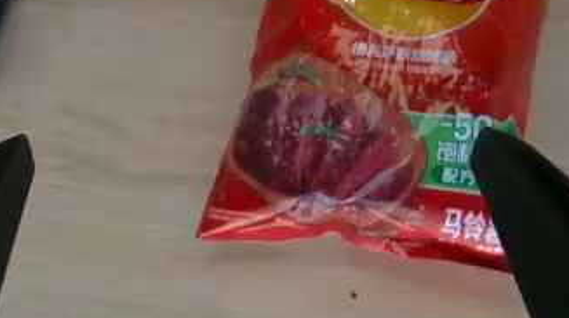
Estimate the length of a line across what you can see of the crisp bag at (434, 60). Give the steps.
True size ≈ 13.5 cm
Edge pixels: (259, 31), (529, 77)
Size in pixels = √((529 − 259)² + (77 − 31)²) = 274 px
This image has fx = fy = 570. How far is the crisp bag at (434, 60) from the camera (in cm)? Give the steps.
Depth = focal length × true size ÷ size in pixels = 570 × 13.5 ÷ 274 = 28.1 cm
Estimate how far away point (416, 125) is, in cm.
27.0
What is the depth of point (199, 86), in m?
0.365
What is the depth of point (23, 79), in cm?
37.8
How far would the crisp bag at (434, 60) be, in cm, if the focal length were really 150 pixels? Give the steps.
Depth = focal length × true size ÷ size in pixels = 150 × 13.5 ÷ 274 = 7.4 cm
